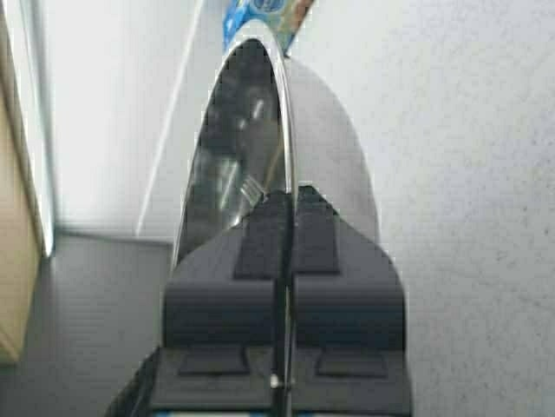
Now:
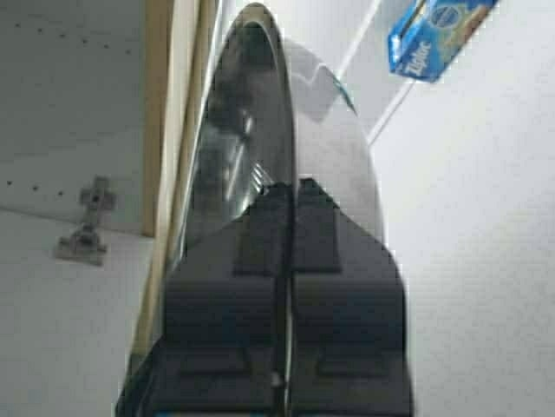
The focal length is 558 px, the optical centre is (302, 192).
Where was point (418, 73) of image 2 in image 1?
hidden
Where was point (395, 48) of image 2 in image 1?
[229, 35]
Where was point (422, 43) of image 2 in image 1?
hidden
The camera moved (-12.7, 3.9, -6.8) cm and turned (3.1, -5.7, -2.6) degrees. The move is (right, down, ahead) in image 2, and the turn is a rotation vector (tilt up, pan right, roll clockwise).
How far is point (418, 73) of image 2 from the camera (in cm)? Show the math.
In image 1: hidden, so can't triangulate
Depth ≈ 68.5 cm
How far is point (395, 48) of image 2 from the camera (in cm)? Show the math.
In image 1: (229, 35)
Lens distortion: small
Corrected for the turn = (229, 35) rotated by (-3.1, 5.7, 2.6) degrees = (292, 66)
Disparity in x = 292 - 395 = -103 px
Pixels from centre = 292 - 302 = -10 px
Depth = (focal length * move right - pixels from centre * move ahead) / disparity = (558 * (-12.7) - (-10) * (-6.8)) / (-103) = (-7086.6 - 68) / (-103) = -7154.6 / (-103) = 69.5 cm
